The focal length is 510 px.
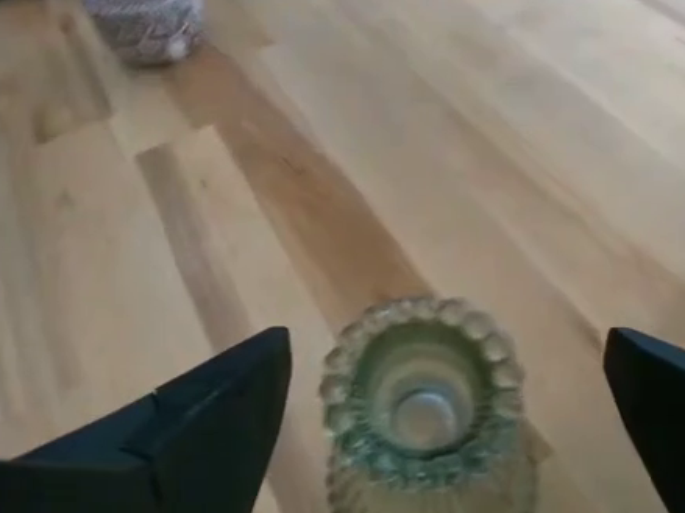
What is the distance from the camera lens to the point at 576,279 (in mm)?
196

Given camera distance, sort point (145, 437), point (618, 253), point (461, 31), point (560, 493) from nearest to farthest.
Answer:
point (145, 437) < point (560, 493) < point (618, 253) < point (461, 31)

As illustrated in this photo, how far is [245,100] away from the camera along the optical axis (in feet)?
0.96

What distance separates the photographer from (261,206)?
0.25 meters

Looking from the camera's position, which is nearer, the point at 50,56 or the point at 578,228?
the point at 578,228

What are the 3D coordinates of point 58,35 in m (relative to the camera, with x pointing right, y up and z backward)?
(-0.186, 0.147, -0.362)

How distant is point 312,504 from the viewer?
167 millimetres

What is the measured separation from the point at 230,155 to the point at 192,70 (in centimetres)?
8.2

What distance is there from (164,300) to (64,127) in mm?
144

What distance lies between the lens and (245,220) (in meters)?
0.24

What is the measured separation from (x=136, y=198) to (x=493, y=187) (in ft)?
0.57

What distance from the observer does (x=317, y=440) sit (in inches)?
7.05

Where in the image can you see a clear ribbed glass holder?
[425,407]

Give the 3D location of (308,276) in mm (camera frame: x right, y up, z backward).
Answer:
(-14, -9, -219)

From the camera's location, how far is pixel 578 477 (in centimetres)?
15.6

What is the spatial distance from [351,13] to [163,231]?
190mm

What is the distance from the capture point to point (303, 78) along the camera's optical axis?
298mm

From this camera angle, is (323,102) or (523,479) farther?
(323,102)
